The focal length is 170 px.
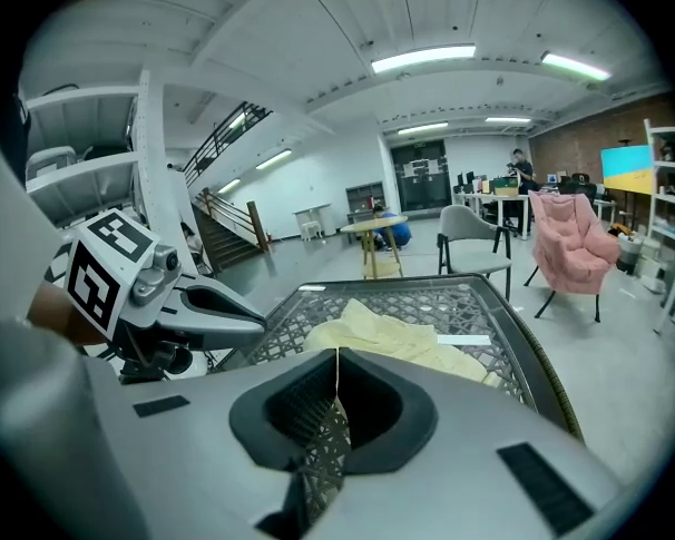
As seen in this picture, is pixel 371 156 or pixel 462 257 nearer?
pixel 462 257

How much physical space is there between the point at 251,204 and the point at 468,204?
5633mm

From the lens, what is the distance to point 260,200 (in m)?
4.707

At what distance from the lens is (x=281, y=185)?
4.328 metres

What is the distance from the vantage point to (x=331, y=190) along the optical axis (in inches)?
154.45

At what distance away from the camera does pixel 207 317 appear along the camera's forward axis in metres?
0.126

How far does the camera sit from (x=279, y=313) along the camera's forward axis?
1.612 feet

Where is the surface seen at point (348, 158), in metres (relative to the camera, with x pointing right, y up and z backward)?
(0.247, 2.615, -3.508)

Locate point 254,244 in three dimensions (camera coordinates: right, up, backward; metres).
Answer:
(-2.153, 0.659, -4.082)

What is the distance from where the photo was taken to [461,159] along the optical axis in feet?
12.977

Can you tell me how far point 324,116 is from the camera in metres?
2.767

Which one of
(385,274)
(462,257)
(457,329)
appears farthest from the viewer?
(385,274)

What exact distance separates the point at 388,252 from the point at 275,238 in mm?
3543

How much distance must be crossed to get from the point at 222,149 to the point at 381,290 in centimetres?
542.5

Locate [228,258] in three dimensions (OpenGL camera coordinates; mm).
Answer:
(-2396, 238, -3340)

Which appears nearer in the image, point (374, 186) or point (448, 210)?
point (448, 210)

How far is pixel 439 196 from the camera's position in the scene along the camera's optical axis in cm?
480.5

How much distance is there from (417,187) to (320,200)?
11.040 feet

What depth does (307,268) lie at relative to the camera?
274.3 centimetres

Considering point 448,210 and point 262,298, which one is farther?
point 262,298

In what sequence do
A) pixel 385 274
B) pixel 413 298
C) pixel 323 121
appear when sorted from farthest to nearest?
pixel 323 121
pixel 385 274
pixel 413 298

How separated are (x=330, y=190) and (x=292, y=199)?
115.8cm

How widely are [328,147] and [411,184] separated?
3073mm
